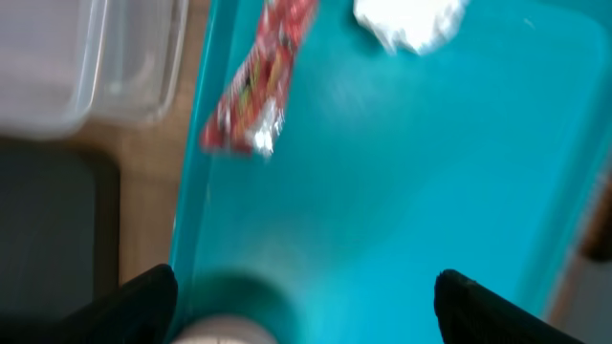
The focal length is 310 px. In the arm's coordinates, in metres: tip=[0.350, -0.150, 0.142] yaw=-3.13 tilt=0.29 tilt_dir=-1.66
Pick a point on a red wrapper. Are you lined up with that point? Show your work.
Red wrapper: at (243, 127)
Where the gripper would land: (299, 184)
Offset right in the picture ≈ -0.036 m
Offset up in the picture ≈ 0.043 m
Picture right, in the arm's axes = (cos(yaw), sin(yaw)) = (cos(-3.13), sin(-3.13)) = (-1.000, -0.012)
Picture up, in the arm's axes = (-sin(yaw), cos(yaw)) = (0.012, -1.000)
Move = offset right × picture right + offset up × picture up = -0.036 × (-1.000, -0.012) + 0.043 × (0.012, -1.000) = (0.037, -0.043) m
Goal = tip + move = (0.350, -0.150) + (0.037, -0.043) = (0.387, -0.193) m
Length of the move = √(0.037² + (-0.043)²) = 0.057 m
Lined up (within 0.02 m)? 0.057 ≥ 0.02, so no
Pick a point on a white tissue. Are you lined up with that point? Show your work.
White tissue: at (413, 24)
Where the gripper would land: (299, 184)
Offset right in the picture ≈ 0.071 m
Offset up in the picture ≈ 0.110 m
Picture right, in the arm's axes = (cos(yaw), sin(yaw)) = (cos(-3.13), sin(-3.13)) = (-1.000, -0.012)
Picture up, in the arm's axes = (-sin(yaw), cos(yaw)) = (0.012, -1.000)
Move = offset right × picture right + offset up × picture up = 0.071 × (-1.000, -0.012) + 0.110 × (0.012, -1.000) = (-0.070, -0.111) m
Goal = tip + move = (0.350, -0.150) + (-0.070, -0.111) = (0.280, -0.261) m
Length of the move = √((-0.070)² + (-0.111)²) = 0.131 m
Lined up (within 0.02 m)? 0.131 ≥ 0.02, so no
